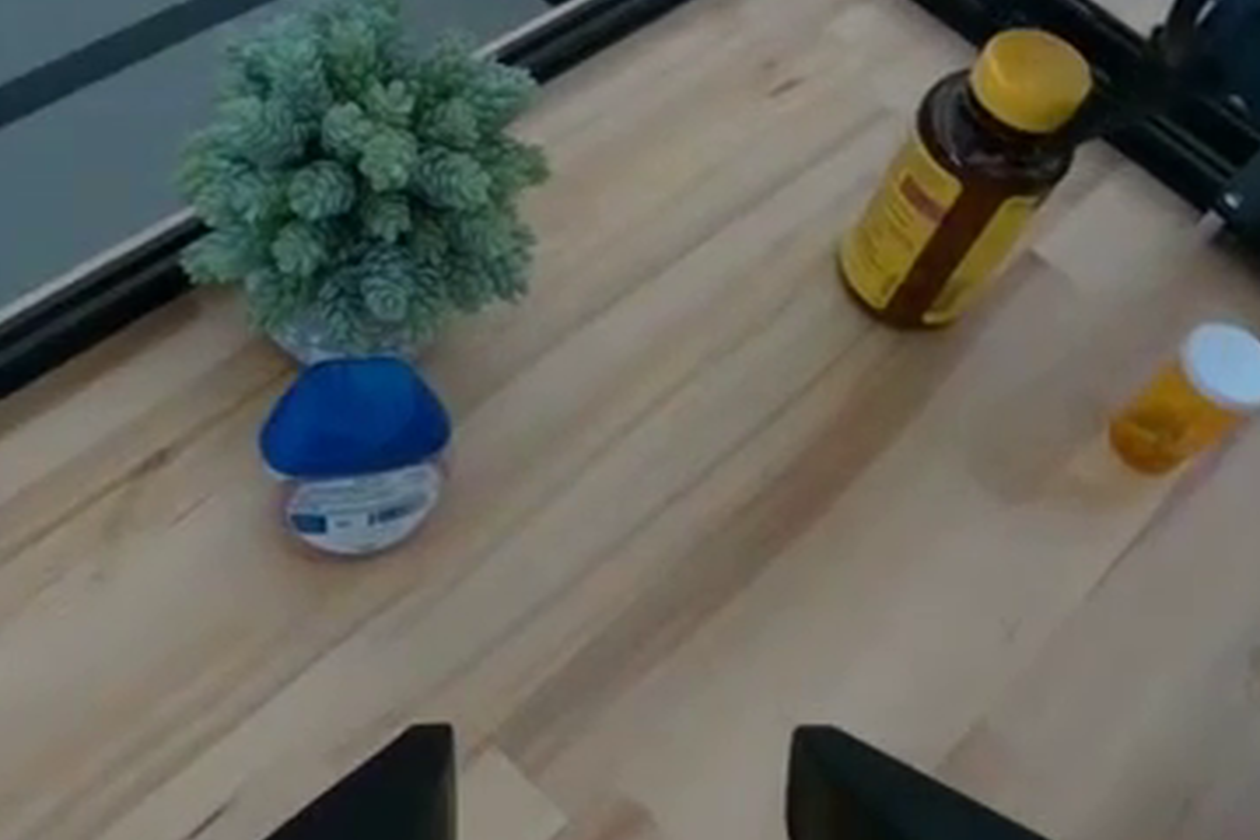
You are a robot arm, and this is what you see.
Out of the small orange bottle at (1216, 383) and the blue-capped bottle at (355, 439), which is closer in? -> The blue-capped bottle
